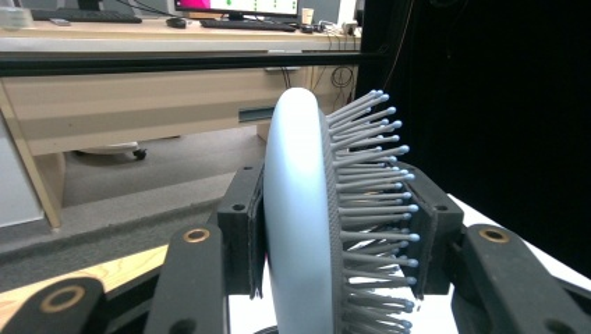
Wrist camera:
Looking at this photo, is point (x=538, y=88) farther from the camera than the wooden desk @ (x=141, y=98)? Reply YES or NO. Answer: NO
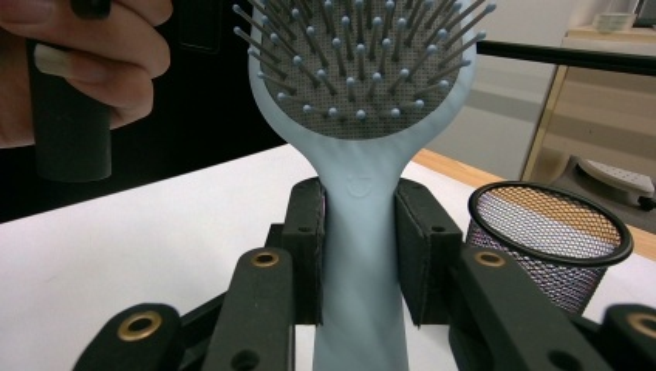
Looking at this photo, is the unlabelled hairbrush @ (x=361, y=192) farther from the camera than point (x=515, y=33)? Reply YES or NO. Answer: NO
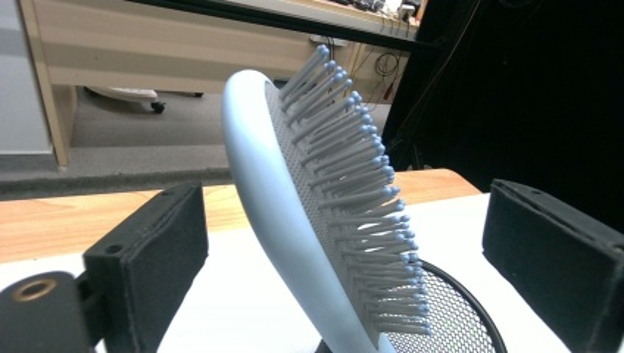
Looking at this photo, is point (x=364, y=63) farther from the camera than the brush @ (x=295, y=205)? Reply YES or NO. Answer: YES
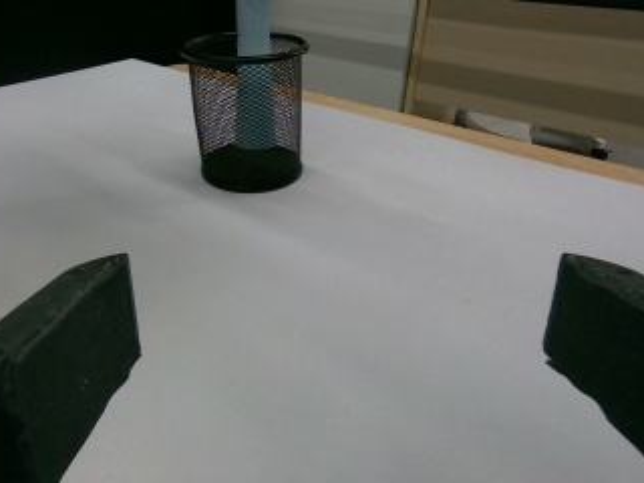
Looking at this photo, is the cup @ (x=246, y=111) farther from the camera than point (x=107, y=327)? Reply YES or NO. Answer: YES
